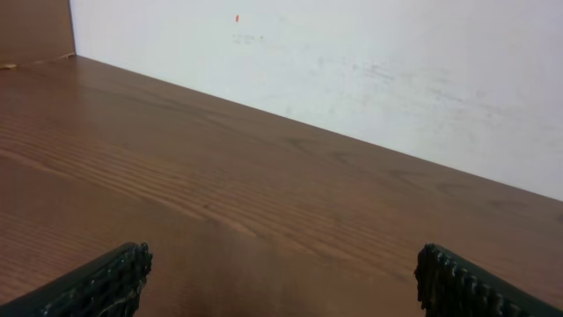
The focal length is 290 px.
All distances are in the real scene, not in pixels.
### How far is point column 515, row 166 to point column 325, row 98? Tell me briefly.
roughly 41.6 centimetres

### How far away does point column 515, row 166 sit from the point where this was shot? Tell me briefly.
About 57.9 centimetres.

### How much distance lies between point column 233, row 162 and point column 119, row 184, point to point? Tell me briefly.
They're about 15.5 centimetres apart.

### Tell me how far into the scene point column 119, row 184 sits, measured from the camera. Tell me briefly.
33.7 centimetres from the camera.

